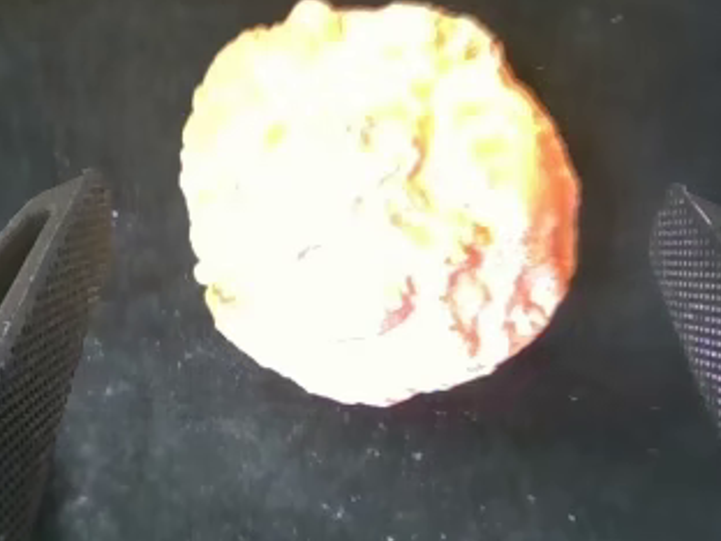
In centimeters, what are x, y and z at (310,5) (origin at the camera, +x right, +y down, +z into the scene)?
(-0.9, -4.7, 13.2)

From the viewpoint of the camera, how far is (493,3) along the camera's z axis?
0.155 metres

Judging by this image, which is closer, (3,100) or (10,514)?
(10,514)

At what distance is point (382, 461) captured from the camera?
18.7 centimetres

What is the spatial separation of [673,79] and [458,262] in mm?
75

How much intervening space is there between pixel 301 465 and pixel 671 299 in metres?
0.102

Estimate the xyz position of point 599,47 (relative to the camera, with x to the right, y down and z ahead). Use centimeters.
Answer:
(5.0, -4.6, 15.7)

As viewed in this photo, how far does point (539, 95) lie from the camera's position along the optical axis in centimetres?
16.0

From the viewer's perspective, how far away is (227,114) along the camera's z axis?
12.7 centimetres

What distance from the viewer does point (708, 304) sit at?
0.110m

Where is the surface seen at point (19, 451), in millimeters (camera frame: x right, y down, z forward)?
(-47, 25, 102)

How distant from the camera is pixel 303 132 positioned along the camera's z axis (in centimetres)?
11.8

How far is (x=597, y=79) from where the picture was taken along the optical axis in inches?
6.26

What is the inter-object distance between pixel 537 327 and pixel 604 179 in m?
0.050

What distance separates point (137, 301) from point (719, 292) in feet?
0.407

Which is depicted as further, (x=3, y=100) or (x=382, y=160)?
(x=3, y=100)

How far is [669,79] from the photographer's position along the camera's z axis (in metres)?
0.158

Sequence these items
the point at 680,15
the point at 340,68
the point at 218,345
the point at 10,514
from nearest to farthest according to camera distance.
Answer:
the point at 10,514 < the point at 340,68 < the point at 680,15 < the point at 218,345

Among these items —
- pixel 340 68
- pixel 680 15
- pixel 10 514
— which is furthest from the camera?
pixel 680 15

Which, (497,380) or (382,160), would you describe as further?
(497,380)

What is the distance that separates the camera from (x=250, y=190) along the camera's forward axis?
0.403 feet

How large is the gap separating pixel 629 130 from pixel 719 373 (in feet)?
0.230

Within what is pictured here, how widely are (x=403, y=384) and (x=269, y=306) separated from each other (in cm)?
2.6
